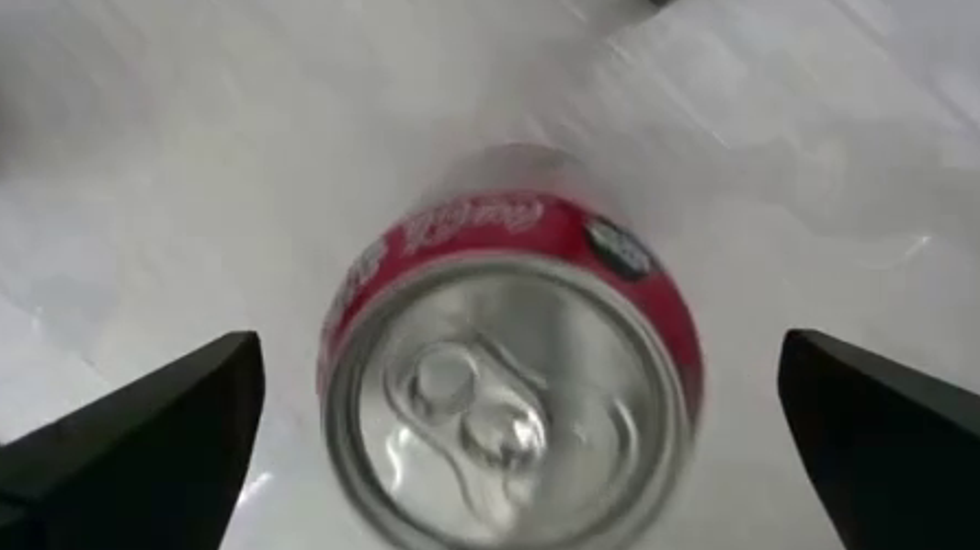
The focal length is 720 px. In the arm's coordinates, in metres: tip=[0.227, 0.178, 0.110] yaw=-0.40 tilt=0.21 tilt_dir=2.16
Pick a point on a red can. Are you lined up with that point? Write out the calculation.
Red can: at (511, 402)
Where the gripper would land: (534, 361)
Offset right in the picture ≈ -0.003 m
Offset up in the picture ≈ -0.006 m
Picture right, in the arm's axes = (cos(yaw), sin(yaw)) = (cos(-0.40), sin(-0.40)) = (0.921, -0.389)
Picture up, in the arm's axes = (-sin(yaw), cos(yaw)) = (0.389, 0.921)
Move = offset right · picture right + offset up · picture up = -0.003 · (0.921, -0.389) + (-0.006) · (0.389, 0.921) = (-0.005, -0.004) m
New position = tip + move = (0.227, 0.178) + (-0.005, -0.004) = (0.222, 0.174) m
Distance to move = √((-0.005)² + (-0.004)²) = 0.006 m
Lined up (within 0.02 m)? 0.006 < 0.02, so yes
